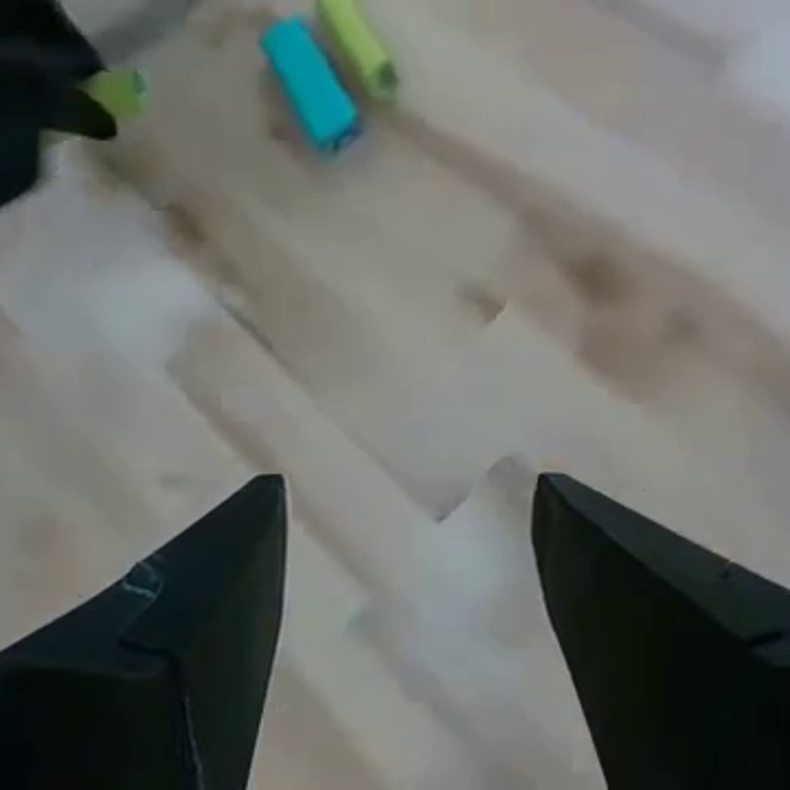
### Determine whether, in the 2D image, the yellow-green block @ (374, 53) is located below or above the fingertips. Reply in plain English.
In the 2D image, the yellow-green block @ (374, 53) is above the fingertips.

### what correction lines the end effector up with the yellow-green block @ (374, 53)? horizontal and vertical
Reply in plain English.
To line the gripper up with the yellow-green block @ (374, 53), it should move 0.4 cm to the left and 8.7 cm up.

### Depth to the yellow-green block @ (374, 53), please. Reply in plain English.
The estimated depth of the yellow-green block @ (374, 53) from the camera is 34.0 cm.

